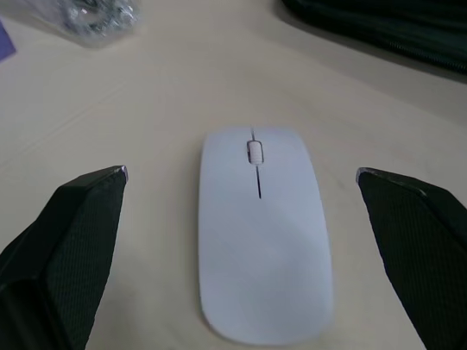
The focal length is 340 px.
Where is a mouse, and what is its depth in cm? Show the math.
Location: (264, 231)
Edges: (198, 236), (328, 236)
Span in the image = 328 - 198 = 130 px
True span ~ 5.8 cm
Distance = focal length * true span / span in the image = 340 * 5.8 / 130 = 15.2 cm
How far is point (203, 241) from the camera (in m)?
0.15
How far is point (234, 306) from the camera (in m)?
0.14
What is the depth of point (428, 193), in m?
0.07
